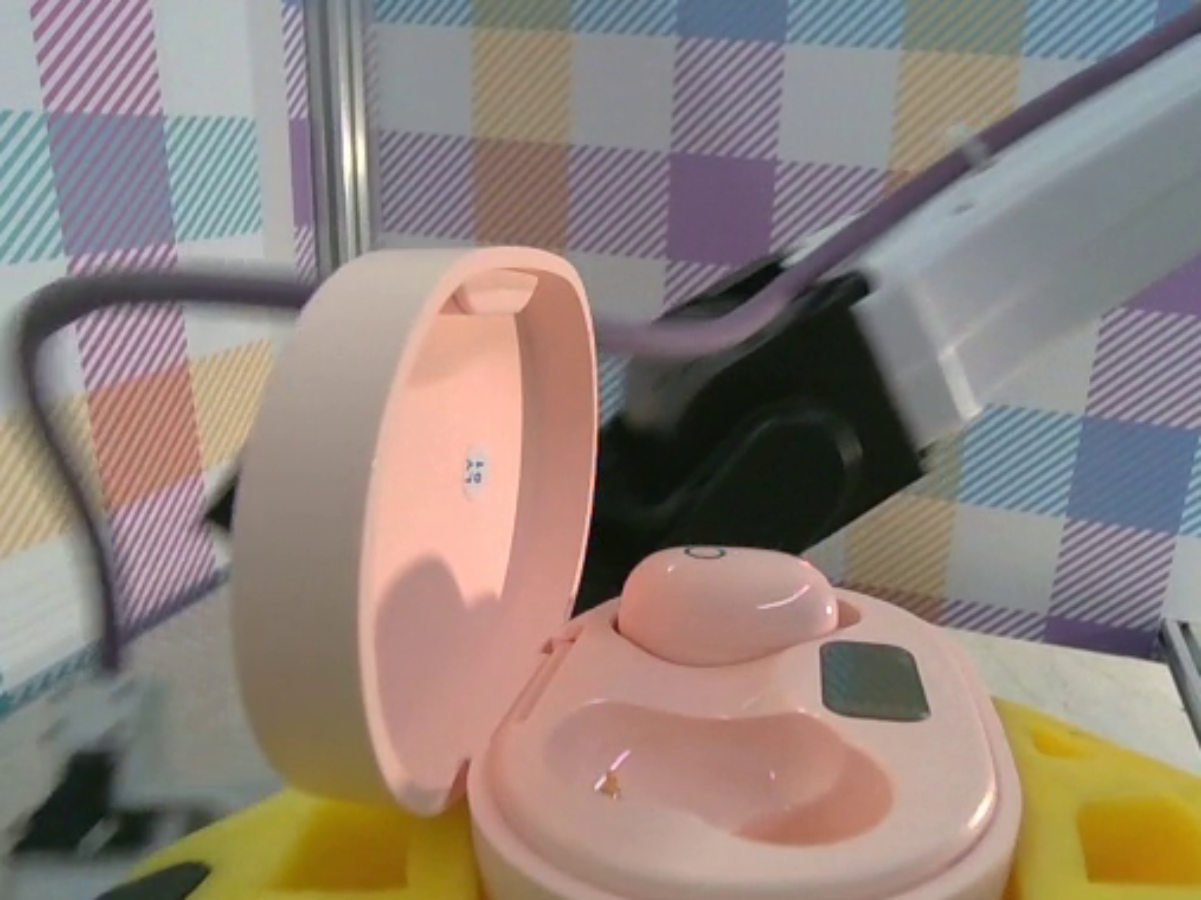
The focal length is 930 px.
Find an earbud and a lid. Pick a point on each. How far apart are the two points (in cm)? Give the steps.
Earbud: at (704, 605), depth ≈ 8.2 cm
Lid: at (415, 474), depth ≈ 7.6 cm
Offset across the image ≈ 2.6 cm
Depth offset = 8.2 − 7.6 = 0.6 cm
Straight-line distance = √(offset across the image² + depth offset²) = √(2.6² + 0.6²) = 2.7 cm
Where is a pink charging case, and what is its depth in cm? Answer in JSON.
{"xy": [415, 716], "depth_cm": 6.9}
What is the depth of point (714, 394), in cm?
22.4
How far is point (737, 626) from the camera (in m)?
0.081
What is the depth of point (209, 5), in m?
0.666
